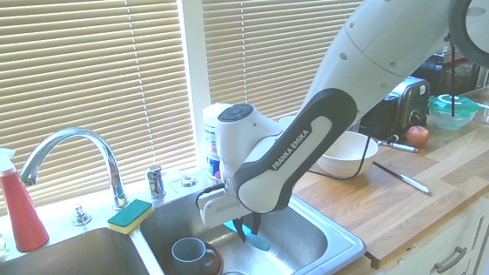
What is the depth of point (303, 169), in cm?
50.3
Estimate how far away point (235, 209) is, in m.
0.734
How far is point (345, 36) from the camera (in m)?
0.454
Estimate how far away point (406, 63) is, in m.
0.424
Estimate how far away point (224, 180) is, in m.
0.686
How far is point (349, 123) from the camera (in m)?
0.459
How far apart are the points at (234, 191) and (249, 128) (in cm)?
14.7
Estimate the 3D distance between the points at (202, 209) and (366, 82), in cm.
41.2
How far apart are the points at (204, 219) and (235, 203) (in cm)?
7.2
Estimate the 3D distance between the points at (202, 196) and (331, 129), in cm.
33.5
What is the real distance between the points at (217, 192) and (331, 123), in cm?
32.8
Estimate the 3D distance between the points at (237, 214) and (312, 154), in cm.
31.4
